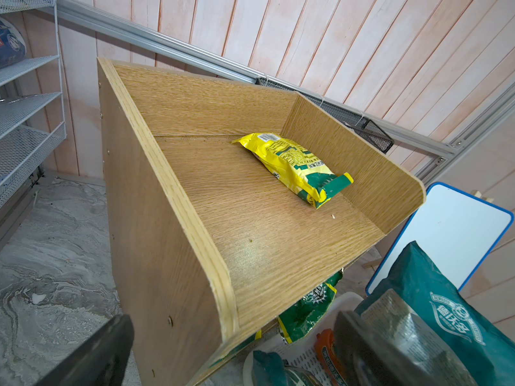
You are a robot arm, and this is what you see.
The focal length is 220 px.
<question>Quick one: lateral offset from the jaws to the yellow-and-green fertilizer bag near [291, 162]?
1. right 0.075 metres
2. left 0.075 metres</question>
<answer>1</answer>
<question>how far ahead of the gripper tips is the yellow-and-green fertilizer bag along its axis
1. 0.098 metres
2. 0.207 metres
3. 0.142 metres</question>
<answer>2</answer>
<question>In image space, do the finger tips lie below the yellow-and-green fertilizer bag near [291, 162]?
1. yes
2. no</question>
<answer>1</answer>
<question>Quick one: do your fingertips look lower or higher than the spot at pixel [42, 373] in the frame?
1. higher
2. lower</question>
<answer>1</answer>
